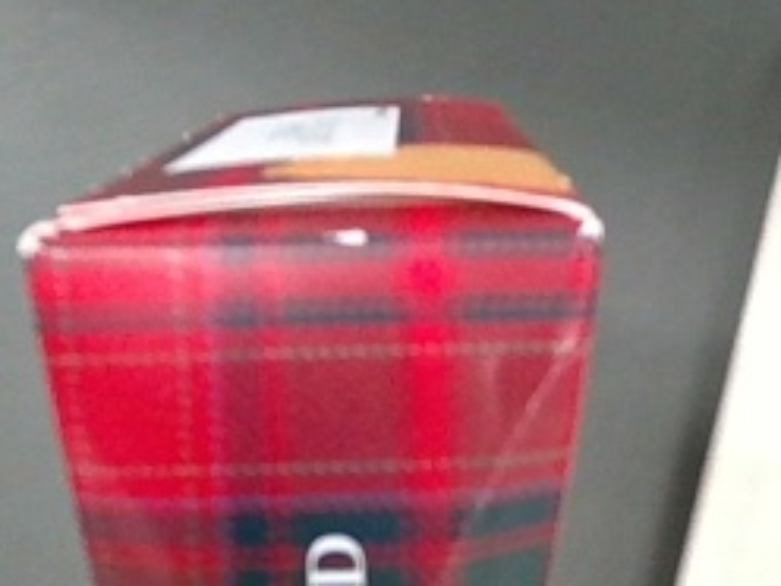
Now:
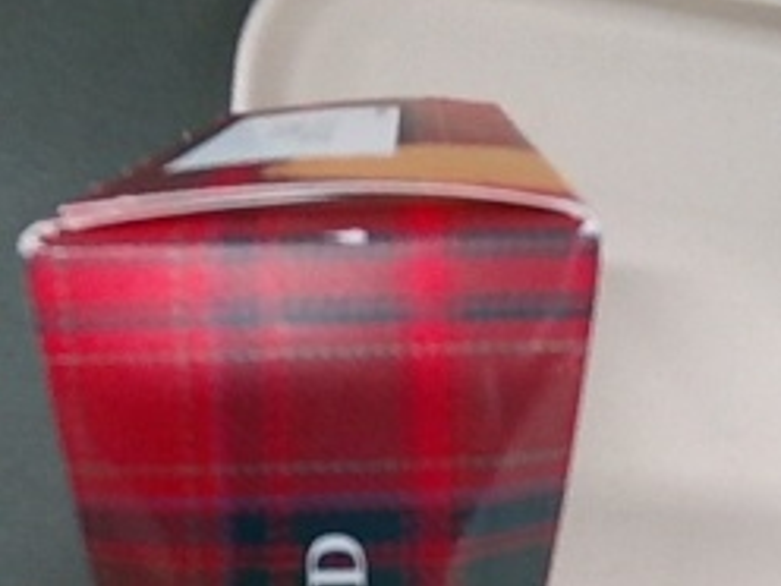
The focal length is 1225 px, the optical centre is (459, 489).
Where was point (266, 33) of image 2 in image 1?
out of view
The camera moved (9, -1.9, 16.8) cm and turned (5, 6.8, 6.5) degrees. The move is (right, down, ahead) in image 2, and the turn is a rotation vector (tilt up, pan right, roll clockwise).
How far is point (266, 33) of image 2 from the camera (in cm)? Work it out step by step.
Same point in image 1: out of view, so can't triangulate
Depth by eye ≈ 24.8 cm
